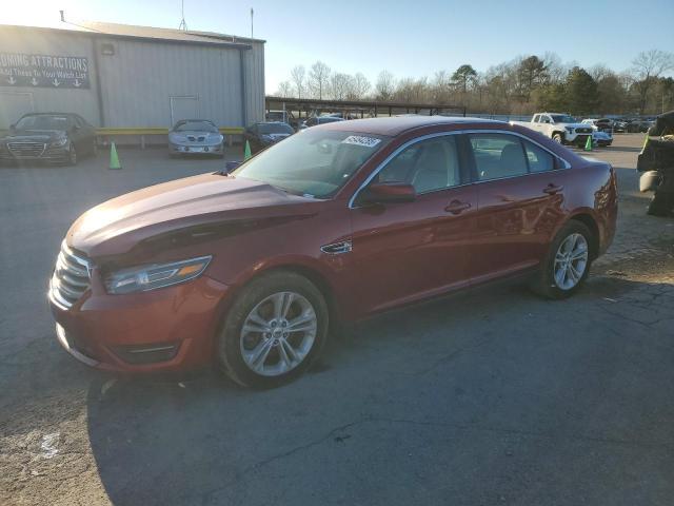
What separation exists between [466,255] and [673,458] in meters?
1.93

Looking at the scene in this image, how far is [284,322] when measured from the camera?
3.43 metres

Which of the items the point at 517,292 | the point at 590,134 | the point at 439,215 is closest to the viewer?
the point at 439,215

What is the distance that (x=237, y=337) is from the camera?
3221 millimetres

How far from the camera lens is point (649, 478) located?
2.66 m

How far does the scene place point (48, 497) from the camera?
8.16 feet

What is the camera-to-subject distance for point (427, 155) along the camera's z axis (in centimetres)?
416

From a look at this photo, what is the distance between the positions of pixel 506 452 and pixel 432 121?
2.65 meters

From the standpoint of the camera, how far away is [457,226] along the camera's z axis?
4156mm

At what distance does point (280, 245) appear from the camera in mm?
3293

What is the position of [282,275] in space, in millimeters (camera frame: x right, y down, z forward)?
(-335, 140, 3328)

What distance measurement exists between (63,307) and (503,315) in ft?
11.4

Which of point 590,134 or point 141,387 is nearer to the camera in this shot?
point 141,387

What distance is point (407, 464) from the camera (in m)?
2.74

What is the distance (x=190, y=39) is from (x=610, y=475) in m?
26.6

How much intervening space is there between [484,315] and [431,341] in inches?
31.1

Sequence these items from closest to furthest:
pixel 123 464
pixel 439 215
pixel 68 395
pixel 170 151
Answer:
pixel 123 464 < pixel 68 395 < pixel 439 215 < pixel 170 151

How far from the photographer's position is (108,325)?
2957 millimetres

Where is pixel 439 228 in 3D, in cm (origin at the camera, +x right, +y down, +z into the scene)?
(77, -19, 404)

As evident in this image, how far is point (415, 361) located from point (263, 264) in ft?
4.54

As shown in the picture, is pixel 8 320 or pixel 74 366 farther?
pixel 8 320

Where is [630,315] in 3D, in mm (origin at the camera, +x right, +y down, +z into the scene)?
(2604, 556, 4789)

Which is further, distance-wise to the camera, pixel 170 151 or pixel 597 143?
pixel 597 143
